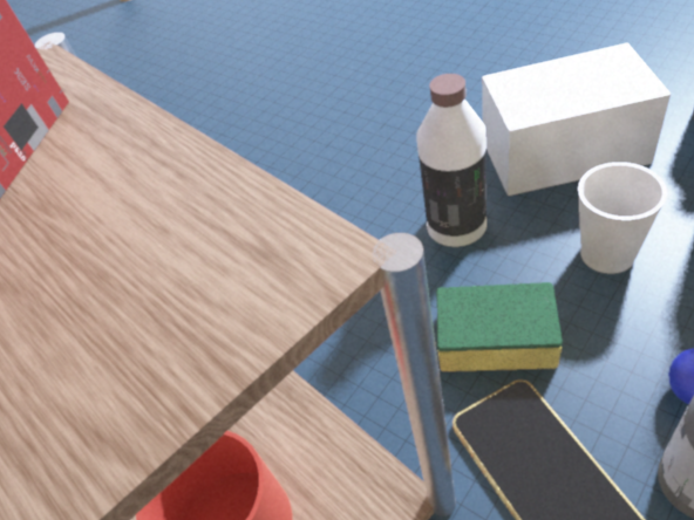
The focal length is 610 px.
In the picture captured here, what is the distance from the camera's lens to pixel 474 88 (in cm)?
79.9

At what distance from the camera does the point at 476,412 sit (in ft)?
1.627

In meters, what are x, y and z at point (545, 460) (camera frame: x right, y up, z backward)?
(0.152, -0.154, -0.460)

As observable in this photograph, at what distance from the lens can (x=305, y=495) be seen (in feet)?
1.552

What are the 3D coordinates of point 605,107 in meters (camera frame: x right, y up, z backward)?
(0.251, 0.148, -0.595)

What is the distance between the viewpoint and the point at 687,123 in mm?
685

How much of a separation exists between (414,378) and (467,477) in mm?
210

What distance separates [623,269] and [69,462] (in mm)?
506

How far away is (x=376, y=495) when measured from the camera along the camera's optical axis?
0.462 metres

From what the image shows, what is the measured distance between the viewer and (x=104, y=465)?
0.208 m

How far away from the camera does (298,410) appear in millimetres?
524

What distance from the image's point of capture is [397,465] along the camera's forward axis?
0.475 meters

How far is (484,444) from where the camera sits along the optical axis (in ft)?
1.566

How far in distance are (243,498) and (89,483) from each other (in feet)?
0.965

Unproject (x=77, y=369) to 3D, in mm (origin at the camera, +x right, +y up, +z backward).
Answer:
(-103, -42, -238)
